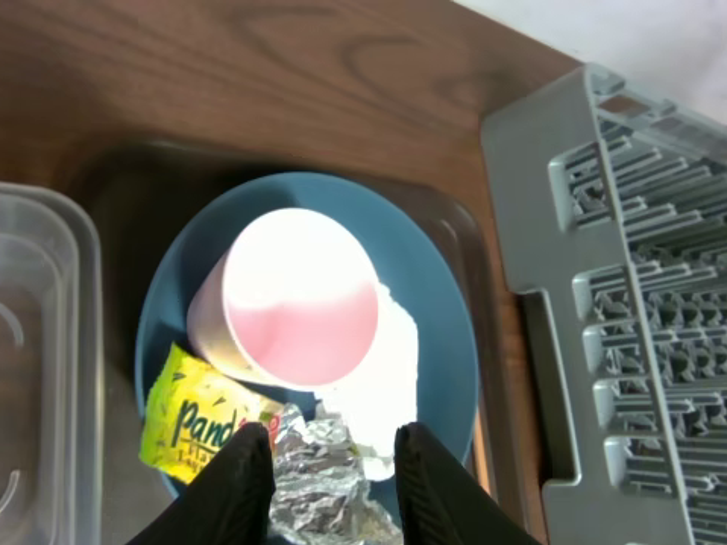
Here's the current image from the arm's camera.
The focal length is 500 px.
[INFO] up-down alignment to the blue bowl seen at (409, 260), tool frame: Down: 2.3 inches.
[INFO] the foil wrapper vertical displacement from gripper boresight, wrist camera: Down: 5.0 inches.
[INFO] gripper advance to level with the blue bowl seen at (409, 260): 8.4 inches.
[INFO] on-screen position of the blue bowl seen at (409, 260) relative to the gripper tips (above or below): Above.
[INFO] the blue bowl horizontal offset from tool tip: Right: 1.8 inches.
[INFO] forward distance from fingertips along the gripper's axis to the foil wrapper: 3.3 inches.
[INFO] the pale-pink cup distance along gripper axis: 4.1 inches.
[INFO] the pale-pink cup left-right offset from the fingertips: Left: 0.8 inches.
